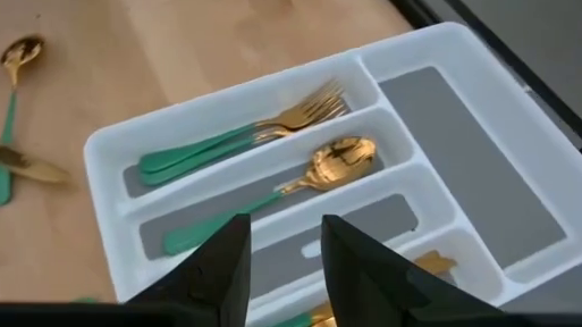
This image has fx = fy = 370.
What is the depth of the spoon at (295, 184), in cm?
31.9
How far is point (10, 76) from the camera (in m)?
0.39
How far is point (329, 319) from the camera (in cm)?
27.8
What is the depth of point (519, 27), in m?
1.60
